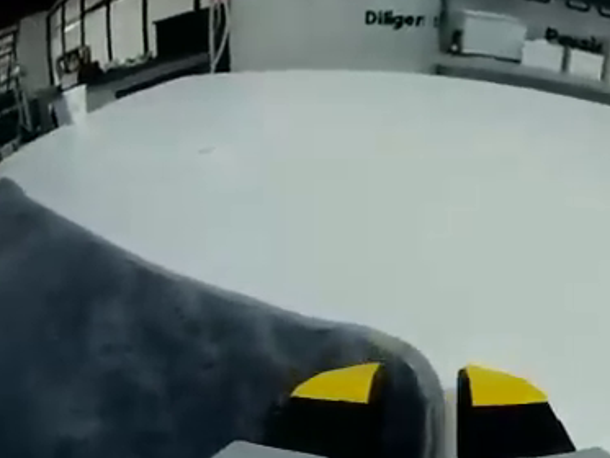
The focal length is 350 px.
Tell me if the spot at pixel 561,0 is nearer to the camera than 0.7 m. Write 1 for yes and 0 for no.
=> 0
The spot at pixel 524,44 vs the spot at pixel 285,226: how much deeper into the scene is the first, in metres?
=> 1.21 m
Work out how far the spot at pixel 481,62 is from the camera's viewpoint. (in metres)
=> 1.57 m
Which has more distance from the camera: the spot at pixel 463,30 or the spot at pixel 522,226?
=> The spot at pixel 463,30
How far is the spot at pixel 221,15 from me, looking through this camera, in metres?
=> 2.30 m
Not the pixel distance, the real one: how far is the spot at pixel 463,30 from the spot at pixel 522,226, in metres?
=> 1.97 m
How far apart are the spot at pixel 481,62 and the spot at pixel 561,0 in real space, point to point, in metres?
=> 0.90 m
Please give distance of the spot at pixel 524,44 from the spot at pixel 221,15. (in metres)
=> 2.18 m
